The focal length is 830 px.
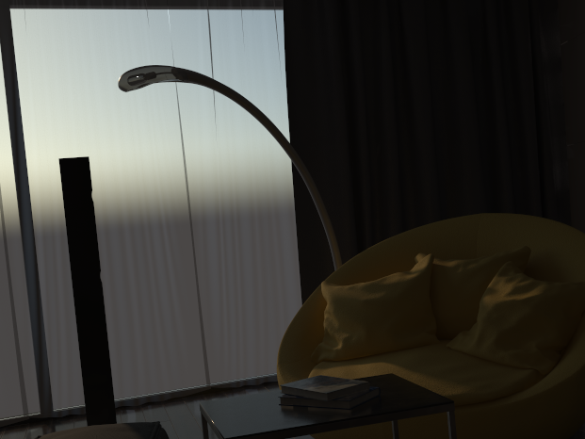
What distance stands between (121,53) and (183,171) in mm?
800

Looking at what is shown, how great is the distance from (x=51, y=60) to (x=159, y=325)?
1719 millimetres

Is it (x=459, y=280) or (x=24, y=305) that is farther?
(x=24, y=305)

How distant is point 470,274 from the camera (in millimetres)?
3605

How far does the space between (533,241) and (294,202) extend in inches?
68.1

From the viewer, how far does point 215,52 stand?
5.35m

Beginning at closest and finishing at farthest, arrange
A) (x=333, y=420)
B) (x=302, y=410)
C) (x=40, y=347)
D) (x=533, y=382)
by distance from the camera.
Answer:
(x=333, y=420) < (x=302, y=410) < (x=533, y=382) < (x=40, y=347)

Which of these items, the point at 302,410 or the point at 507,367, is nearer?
the point at 302,410

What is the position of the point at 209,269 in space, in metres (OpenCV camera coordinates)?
(-0.53, 0.32, 5.29)

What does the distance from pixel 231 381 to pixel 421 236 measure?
1.86 meters

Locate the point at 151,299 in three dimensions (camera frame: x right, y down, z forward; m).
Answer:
(-0.87, 0.49, 5.12)

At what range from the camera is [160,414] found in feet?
15.8

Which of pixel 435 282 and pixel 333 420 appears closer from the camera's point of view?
pixel 333 420

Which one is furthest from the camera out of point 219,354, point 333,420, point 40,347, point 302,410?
point 219,354

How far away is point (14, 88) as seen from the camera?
495 cm

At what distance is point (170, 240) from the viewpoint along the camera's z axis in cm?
522

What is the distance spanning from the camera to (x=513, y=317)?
10.6 feet

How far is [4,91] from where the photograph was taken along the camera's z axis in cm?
490

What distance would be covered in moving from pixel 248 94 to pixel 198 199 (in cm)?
76

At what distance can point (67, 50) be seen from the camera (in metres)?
5.03

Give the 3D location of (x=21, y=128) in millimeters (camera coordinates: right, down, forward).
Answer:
(-1577, -527, 4914)

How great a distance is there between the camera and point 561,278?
3.50 metres

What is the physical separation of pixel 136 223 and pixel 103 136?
56 cm
